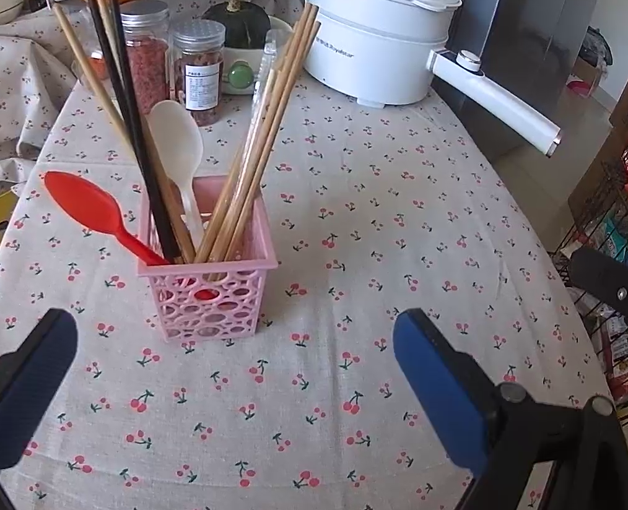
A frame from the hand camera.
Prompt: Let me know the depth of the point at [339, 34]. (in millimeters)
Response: 441

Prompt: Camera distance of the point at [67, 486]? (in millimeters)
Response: 180

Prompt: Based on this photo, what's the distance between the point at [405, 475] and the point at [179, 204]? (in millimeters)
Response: 251

